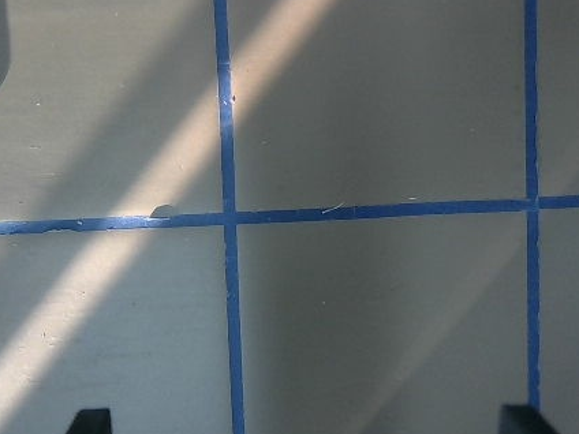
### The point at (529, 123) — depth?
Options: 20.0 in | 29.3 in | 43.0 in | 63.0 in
20.0 in

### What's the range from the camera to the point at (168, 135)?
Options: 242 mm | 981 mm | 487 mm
487 mm

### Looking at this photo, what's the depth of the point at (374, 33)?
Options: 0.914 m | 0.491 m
0.491 m

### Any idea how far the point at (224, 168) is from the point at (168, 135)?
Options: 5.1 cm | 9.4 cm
5.1 cm

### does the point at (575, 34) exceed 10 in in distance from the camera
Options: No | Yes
Yes

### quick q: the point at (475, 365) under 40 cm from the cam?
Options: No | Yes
No

